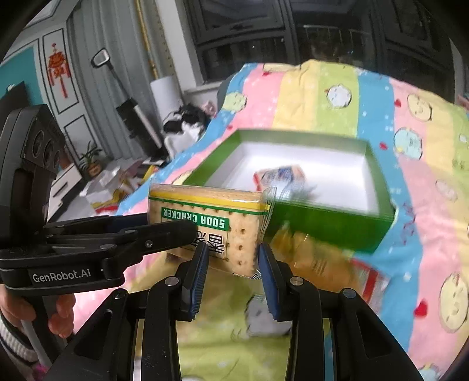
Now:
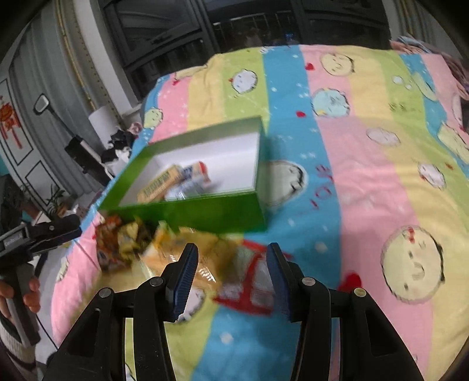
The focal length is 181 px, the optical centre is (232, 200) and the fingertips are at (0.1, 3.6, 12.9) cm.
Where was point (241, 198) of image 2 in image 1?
[373, 222]
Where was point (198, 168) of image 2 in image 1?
[297, 172]
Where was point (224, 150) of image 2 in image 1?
[323, 160]
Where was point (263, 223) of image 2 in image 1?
[375, 247]
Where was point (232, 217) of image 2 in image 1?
[350, 235]
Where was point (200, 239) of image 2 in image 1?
[332, 252]
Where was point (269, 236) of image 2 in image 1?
[373, 258]
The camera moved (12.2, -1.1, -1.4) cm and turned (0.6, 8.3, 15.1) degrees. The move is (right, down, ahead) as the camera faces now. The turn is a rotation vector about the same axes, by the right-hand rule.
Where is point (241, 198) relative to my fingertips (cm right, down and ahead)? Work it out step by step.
Same point in image 1: (373, 222)
Lens distortion: too large to triangulate
Depth ≈ 17.2 cm
Right of the camera = (x - centre x) · depth / focal length = (241 - 232) · 17.2 / 181 = 0.9 cm
Down from the camera = (y - centre y) · depth / focal length = (198 - 200) · 17.2 / 181 = -0.2 cm
Offset = (right, down, depth) - fingertips = (0.9, -0.2, 17.2) - (0.1, 3.6, 12.9) = (0.8, -3.8, 4.3) cm
Would the fingertips close on that exact spot? no
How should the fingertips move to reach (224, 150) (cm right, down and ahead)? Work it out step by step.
Same point in image 1: (323, 160)
Lens distortion: too large to triangulate
Depth ≈ 35.7 cm
Right of the camera ≈ -1.7 cm
Down from the camera ≈ -10.2 cm
Offset = (right, down, depth) - fingertips = (-1.7, -10.2, 35.7) - (0.1, 3.6, 12.9) = (-1.8, -13.8, 22.8) cm
Would the fingertips close on that exact spot? no
